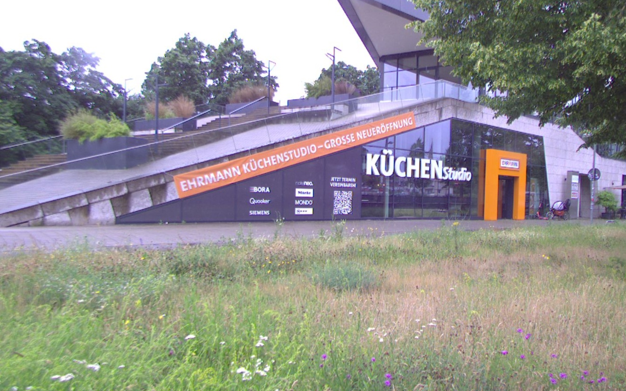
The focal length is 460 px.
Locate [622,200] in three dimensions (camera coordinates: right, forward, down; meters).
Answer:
(27.34, 38.30, 0.40)

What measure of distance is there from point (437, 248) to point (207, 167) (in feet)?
33.2

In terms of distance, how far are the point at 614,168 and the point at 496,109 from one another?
34284mm

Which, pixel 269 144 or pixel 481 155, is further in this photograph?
pixel 481 155

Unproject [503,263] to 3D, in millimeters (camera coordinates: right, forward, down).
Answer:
(3637, 8454, 1244)

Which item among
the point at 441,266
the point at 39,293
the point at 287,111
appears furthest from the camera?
the point at 287,111

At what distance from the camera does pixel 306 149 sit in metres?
19.4

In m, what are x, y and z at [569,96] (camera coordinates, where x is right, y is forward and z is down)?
(5.71, 9.86, -2.13)

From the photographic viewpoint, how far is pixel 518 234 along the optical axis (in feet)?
41.9

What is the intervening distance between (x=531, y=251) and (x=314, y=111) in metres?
15.2

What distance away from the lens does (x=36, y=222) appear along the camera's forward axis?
1465cm

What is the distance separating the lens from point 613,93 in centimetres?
743

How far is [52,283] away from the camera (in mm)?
4758

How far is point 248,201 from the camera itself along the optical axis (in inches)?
715

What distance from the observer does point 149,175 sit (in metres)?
16.3

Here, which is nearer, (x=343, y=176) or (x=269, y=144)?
(x=269, y=144)

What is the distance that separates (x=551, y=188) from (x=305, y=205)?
66.3 feet

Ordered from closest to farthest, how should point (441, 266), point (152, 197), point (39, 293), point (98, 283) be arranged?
point (39, 293) → point (98, 283) → point (441, 266) → point (152, 197)

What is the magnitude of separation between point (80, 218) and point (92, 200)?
645 millimetres

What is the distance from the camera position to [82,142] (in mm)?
19731

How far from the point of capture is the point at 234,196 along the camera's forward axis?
1788 cm

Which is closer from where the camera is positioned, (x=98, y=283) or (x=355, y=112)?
(x=98, y=283)

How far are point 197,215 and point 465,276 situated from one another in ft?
39.2
